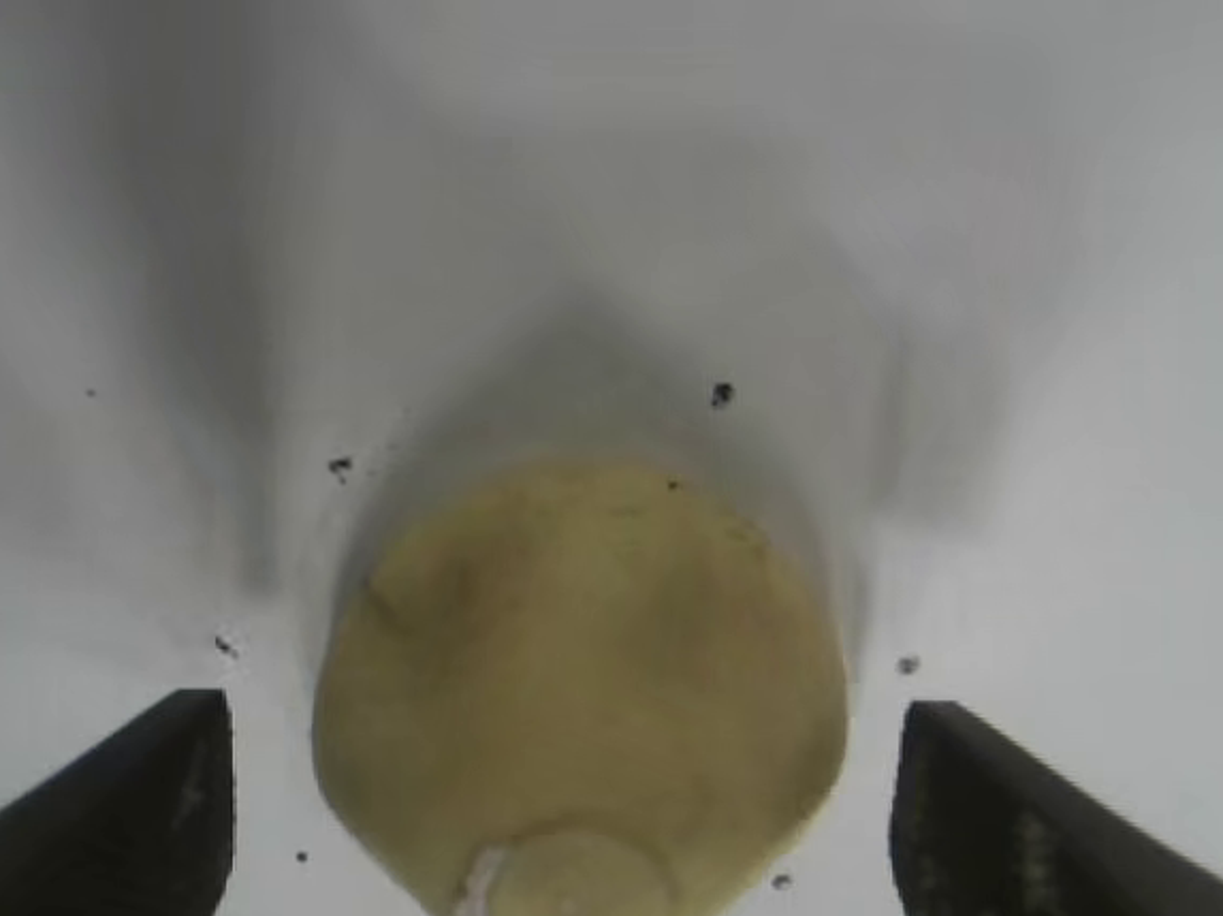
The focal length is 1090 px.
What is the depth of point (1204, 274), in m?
0.131
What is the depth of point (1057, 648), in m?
0.142
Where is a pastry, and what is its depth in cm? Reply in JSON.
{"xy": [579, 729], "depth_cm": 10.6}
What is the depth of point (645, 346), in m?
0.133
